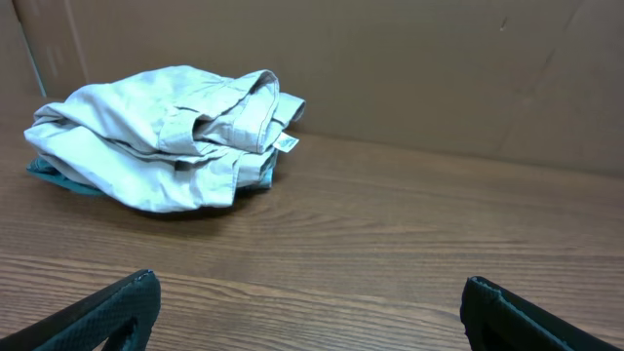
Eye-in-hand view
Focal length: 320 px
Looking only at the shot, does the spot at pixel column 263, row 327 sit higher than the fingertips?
no

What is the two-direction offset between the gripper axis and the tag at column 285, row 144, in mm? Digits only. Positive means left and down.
[39, 79]

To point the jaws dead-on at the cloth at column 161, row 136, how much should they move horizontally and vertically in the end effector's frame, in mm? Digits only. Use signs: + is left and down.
[159, 36]

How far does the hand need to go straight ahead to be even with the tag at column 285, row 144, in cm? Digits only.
33.4

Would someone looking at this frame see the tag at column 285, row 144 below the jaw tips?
no

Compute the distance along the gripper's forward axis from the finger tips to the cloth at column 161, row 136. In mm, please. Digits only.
244

